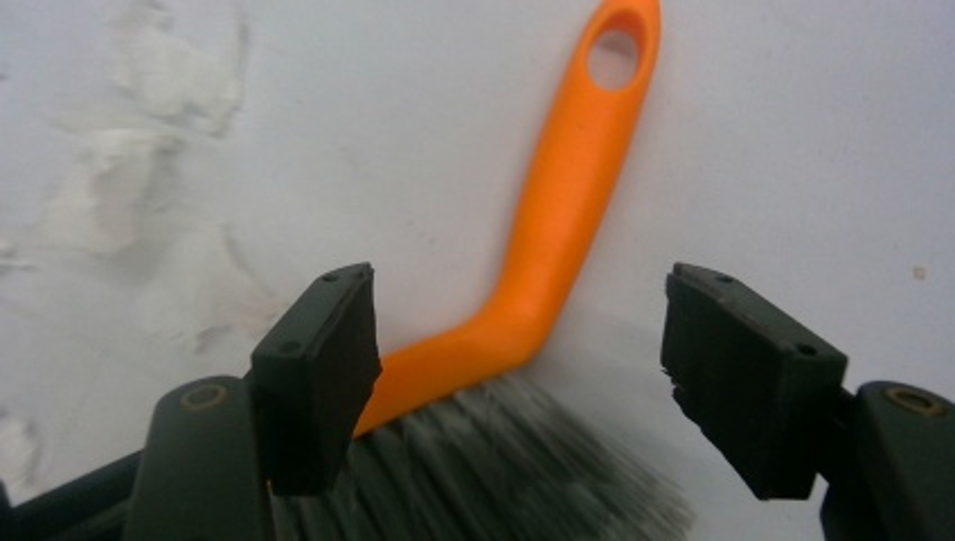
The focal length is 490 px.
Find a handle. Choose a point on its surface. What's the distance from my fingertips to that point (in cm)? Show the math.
Where the fingertips would meet: pixel (515, 298), depth: about 11.2 cm
Handle: pixel (564, 226), depth: about 13.4 cm
Ahead = object depth - fingertip depth = 13.4 - 11.2 = 2.2 cm
Right of the fingertips: about 1.5 cm
Down from the fingertips: about -1.8 cm
Straight-line distance = sqrt(ahead^2 + right^2 + down^2) = sqrt(2.2^2 + 1.5^2 + (-1.8)^2) = 3.2 cm
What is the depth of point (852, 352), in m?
0.14
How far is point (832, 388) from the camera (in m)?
0.07
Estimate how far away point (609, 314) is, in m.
0.14
